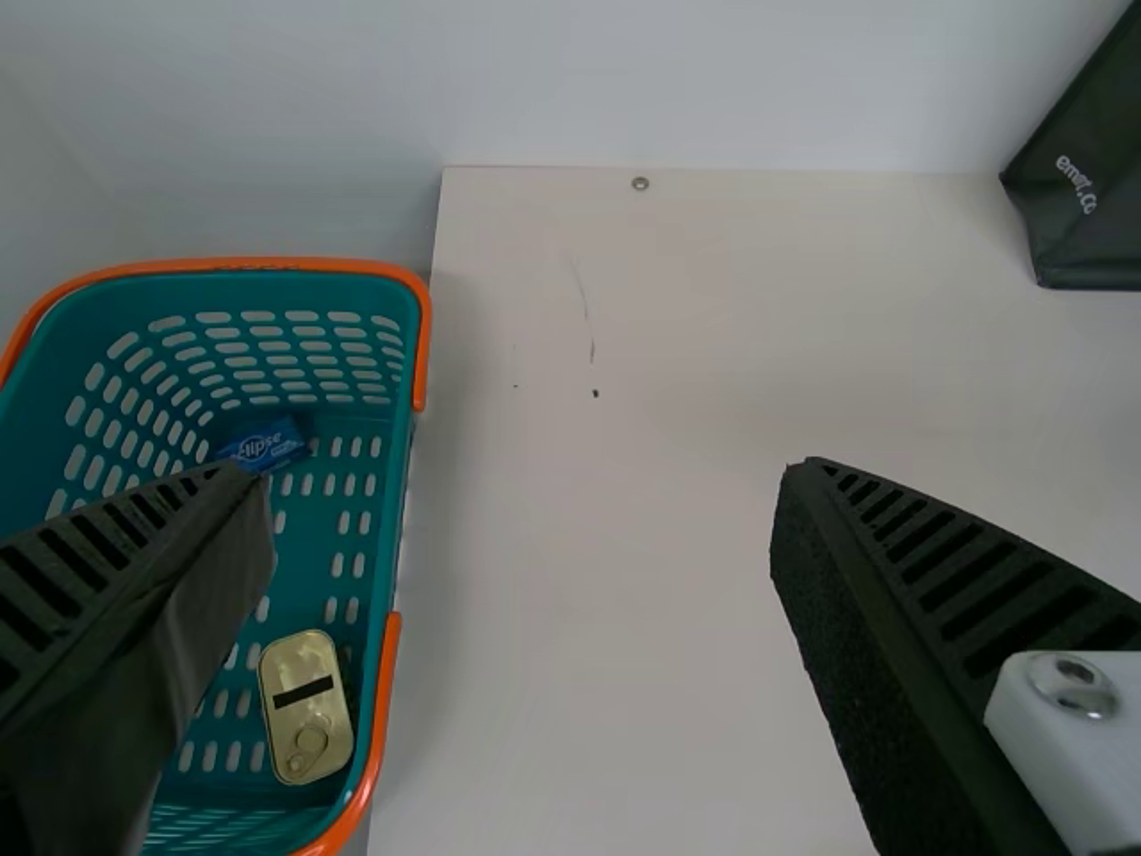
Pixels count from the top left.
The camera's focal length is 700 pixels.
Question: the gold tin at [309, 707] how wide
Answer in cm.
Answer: It measures about 5.7 centimetres.

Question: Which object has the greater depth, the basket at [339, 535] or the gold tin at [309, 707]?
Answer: That would be the basket.

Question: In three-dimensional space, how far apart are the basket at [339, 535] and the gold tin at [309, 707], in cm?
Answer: I get 15.0 centimetres.

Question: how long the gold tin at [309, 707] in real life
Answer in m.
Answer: 0.099 metres or so.

